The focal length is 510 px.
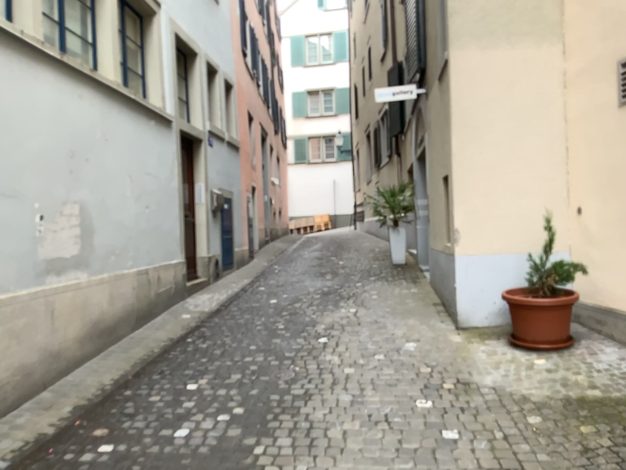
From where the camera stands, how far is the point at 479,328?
478 cm

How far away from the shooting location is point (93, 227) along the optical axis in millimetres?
4508

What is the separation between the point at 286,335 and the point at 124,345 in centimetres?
152

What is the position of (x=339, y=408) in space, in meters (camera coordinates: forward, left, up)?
(3.30, -0.21, -1.12)

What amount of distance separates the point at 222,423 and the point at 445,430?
133cm

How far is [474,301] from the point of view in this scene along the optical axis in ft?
15.5

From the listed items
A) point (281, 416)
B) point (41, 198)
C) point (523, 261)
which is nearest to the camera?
point (281, 416)

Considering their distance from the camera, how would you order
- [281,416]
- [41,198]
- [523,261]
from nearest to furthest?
[281,416], [41,198], [523,261]

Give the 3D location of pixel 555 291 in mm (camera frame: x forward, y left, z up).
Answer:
(4262, -2064, -468)

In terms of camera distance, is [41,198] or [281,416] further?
[41,198]

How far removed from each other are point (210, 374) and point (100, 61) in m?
2.97

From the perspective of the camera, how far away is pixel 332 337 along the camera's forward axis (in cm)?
482

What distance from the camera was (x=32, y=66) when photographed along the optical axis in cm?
378

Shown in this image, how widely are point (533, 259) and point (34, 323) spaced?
404 centimetres

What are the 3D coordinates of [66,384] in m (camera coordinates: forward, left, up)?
(3.85, 1.82, -1.12)

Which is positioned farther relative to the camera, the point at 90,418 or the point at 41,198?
the point at 41,198

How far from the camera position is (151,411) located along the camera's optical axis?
3.35 m

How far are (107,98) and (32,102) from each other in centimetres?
109

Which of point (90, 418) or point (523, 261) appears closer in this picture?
point (90, 418)

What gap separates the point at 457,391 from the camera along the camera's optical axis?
346 cm

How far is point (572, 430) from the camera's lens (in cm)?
288

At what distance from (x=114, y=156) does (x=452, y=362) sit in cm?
361

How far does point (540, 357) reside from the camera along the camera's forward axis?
13.0 feet
